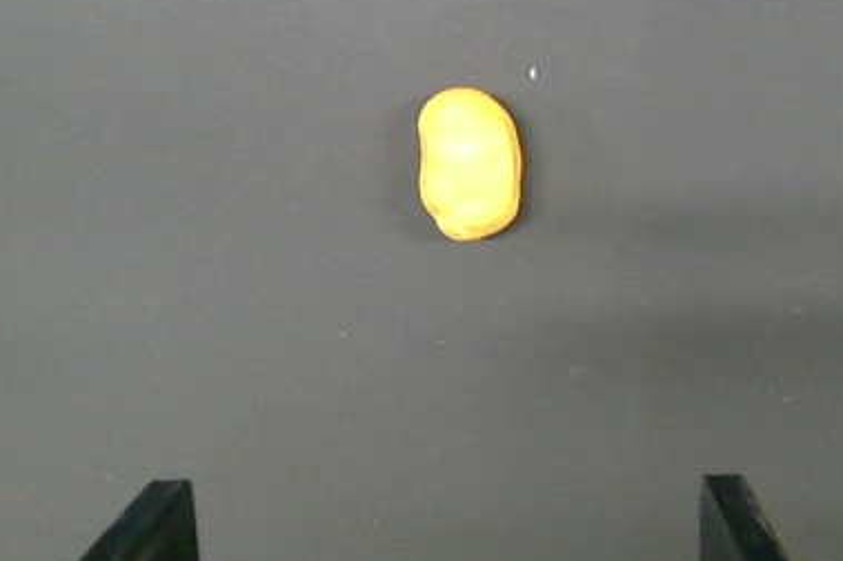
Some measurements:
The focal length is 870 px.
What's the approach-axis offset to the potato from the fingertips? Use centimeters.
35.4
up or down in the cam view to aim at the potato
up
